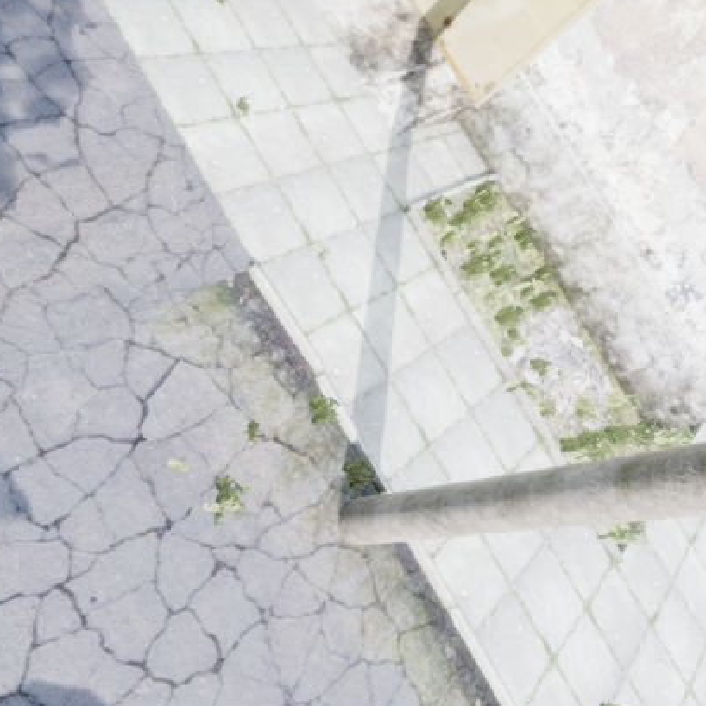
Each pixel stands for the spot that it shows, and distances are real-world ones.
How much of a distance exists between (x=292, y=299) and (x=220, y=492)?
2.54 metres

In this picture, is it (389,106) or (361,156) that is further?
(389,106)

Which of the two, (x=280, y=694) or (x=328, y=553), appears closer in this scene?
(x=280, y=694)

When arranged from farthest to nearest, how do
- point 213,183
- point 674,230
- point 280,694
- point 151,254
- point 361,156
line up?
point 674,230
point 361,156
point 213,183
point 151,254
point 280,694

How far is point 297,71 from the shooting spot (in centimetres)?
818

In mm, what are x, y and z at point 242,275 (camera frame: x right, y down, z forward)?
(-1329, -925, 6382)

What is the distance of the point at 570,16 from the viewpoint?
28.2 feet

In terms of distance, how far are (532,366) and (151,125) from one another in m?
6.53

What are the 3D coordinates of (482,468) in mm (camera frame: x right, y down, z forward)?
(1666, 1528, 7701)

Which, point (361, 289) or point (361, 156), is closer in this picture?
point (361, 289)

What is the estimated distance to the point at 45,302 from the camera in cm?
492

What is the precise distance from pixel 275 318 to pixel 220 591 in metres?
2.99

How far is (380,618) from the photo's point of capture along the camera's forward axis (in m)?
6.03

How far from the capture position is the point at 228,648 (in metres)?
4.97

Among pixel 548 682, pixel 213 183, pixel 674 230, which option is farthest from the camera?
pixel 674 230

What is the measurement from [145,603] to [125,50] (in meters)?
6.24

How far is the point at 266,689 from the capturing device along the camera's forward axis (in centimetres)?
507

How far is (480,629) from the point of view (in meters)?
6.79

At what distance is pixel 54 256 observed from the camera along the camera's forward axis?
5.10m

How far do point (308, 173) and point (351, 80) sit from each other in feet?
7.79

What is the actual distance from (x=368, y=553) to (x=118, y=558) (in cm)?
272

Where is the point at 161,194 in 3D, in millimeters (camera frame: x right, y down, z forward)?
(-2218, -1833, 6069)

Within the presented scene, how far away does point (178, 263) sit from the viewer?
5.92 metres
